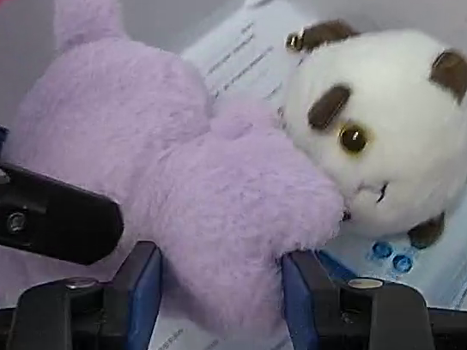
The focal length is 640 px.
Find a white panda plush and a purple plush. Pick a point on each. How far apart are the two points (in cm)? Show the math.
White panda plush: pixel (379, 109), depth ≈ 19.4 cm
Purple plush: pixel (121, 120), depth ≈ 16.3 cm
Difference in the image plane ≈ 7.5 cm
Depth difference = 19.4 - 16.3 = 3.1 cm
Straight-line distance = sqrt(difference in the image plane^2 + depth difference^2) = sqrt(7.5^2 + 3.1^2) = 8.1 cm
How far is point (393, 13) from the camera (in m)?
0.282
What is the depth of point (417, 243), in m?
0.231
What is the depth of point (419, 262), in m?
0.231
